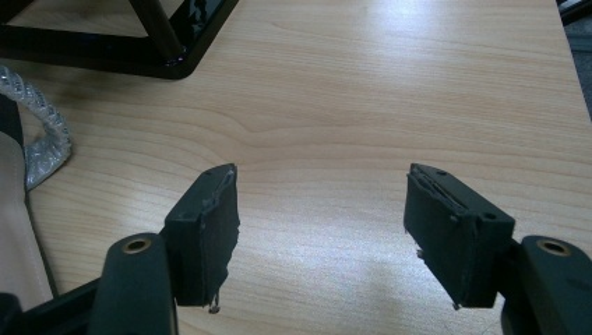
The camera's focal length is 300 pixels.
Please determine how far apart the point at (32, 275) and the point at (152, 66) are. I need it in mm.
Somewhere around 150 millimeters.
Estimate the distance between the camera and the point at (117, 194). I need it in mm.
Depth: 181 millimeters.
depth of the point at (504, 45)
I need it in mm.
That's 210 millimeters.
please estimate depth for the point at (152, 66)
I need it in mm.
The depth is 223 millimeters.
